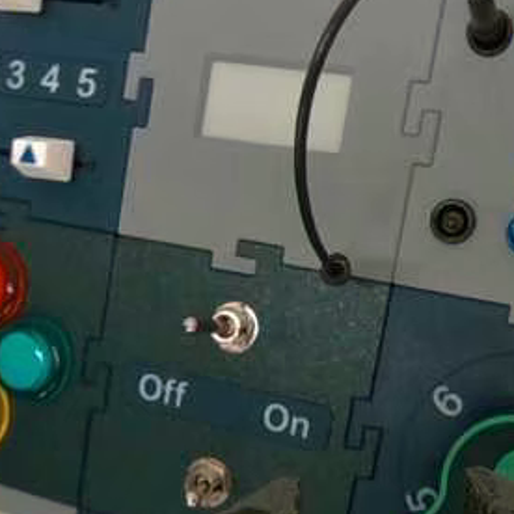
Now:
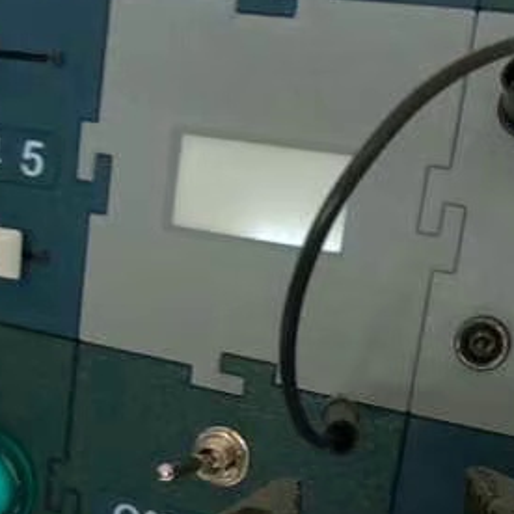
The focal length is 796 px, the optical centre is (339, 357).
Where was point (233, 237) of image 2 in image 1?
[251, 144]
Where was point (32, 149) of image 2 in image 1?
[87, 75]
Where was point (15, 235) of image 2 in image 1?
[69, 145]
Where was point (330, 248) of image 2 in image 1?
[330, 148]
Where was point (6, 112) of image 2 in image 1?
[66, 46]
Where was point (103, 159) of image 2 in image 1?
[146, 82]
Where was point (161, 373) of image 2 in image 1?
[186, 259]
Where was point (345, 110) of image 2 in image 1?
[346, 38]
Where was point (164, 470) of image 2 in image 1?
[189, 322]
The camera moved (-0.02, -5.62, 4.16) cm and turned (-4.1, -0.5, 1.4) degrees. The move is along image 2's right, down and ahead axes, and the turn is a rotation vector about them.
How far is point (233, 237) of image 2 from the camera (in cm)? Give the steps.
In image 1: (251, 144)
Lens distortion: small
Corrected for the turn = (251, 144) rotated by (4.1, 0.5, -1.4) degrees = (250, 84)
Shift in y = 84 - 237 = -153 px
Pixels from centre = 84 - 357 = -273 px
Depth = (focal length * move down - pixels from centre * move ahead) / shift = (796 * (-5.62) - (-273) * 4.16) / (-153) = (-4473.52 - (-1135.68)) / (-153) = -3337.84 / (-153) = 21.8 cm
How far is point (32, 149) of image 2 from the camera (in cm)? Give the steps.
In image 1: (87, 75)
Lens distortion: small
Corrected for the turn = (87, 75) rotated by (4.1, 0.5, -1.4) degrees = (80, 16)
Shift in y = 16 - 149 = -133 px
Pixels from centre = 16 - 357 = -341 px
Depth = (focal length * move down - pixels from centre * move ahead) / shift = (796 * (-5.62) - (-341) * 4.16) / (-133) = (-4473.52 - (-1418.56)) / (-133) = -3054.96 / (-133) = 23.0 cm
